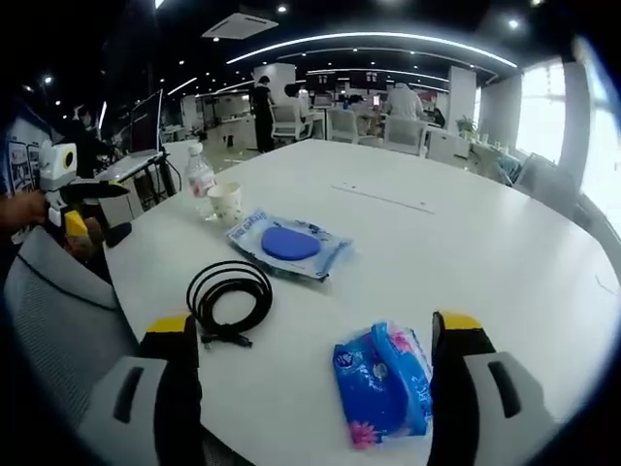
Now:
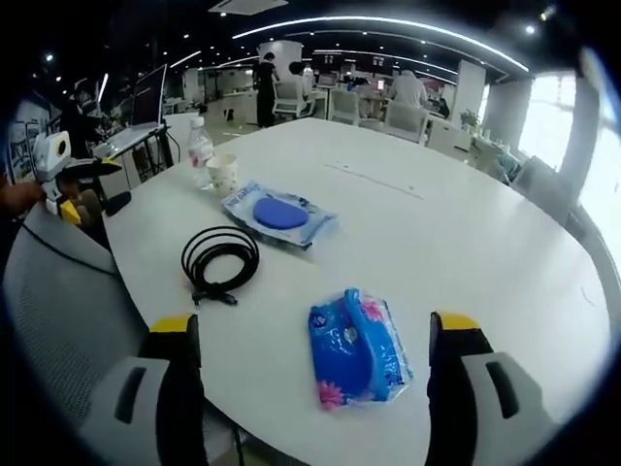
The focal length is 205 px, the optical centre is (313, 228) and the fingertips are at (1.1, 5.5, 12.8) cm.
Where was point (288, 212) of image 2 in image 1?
[299, 241]
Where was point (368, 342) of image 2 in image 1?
[401, 376]
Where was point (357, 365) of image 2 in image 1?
[390, 401]
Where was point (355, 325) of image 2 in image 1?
[385, 361]
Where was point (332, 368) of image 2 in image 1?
[363, 407]
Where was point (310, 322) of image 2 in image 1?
[334, 361]
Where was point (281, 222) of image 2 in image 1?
[293, 253]
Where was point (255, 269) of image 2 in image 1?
[269, 306]
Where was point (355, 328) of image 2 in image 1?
[385, 364]
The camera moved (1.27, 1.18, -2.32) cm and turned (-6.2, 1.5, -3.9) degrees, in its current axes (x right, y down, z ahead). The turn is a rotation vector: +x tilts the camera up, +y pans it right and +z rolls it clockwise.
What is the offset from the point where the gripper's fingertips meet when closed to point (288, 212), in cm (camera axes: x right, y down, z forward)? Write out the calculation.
In image 1: (299, 241)
Lens distortion: small
With the camera's turn undone = (299, 241) rotated by (6.2, -1.5, 3.9) degrees = (294, 218)
Disparity in x = 294 - 288 = 6 px, too small to triangulate
Depth by eye ≈ 37.7 cm
Right of the camera ≈ -4.7 cm
Down from the camera ≈ -3.1 cm
From the fingertips = (right, down, depth) - fingertips = (-4.7, -3.1, 37.7) - (1.1, 5.5, 12.8) = (-5.8, -8.6, 24.9) cm
Is that point where the fingertips would close? no
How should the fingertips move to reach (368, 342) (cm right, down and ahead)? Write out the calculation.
In image 1: (401, 376)
Lens distortion: too large to triangulate
Depth by eye ≈ 18.0 cm
Right of the camera ≈ 5.5 cm
Down from the camera ≈ 11.5 cm
From the fingertips = (right, down, depth) - fingertips = (5.5, 11.5, 18.0) - (1.1, 5.5, 12.8) = (4.4, 6.0, 5.2) cm
Is that point where the fingertips would close? no
